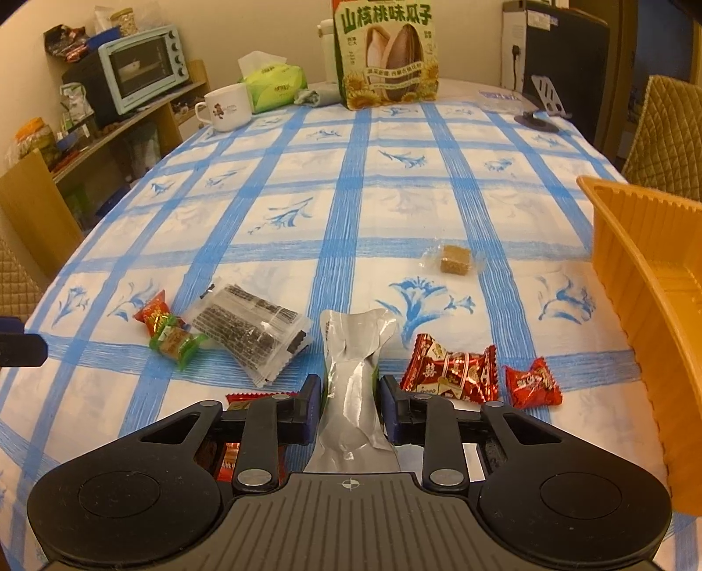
Find a silver pouch. Give the pixel, then the depth in cm. -> (353, 382), 13cm
Is the desk at (307, 185) located more distant from the camera compared to point (193, 164)? -> No.
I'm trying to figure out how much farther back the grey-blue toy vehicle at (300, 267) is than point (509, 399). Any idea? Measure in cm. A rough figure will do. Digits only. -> No grey-blue toy vehicle visible.
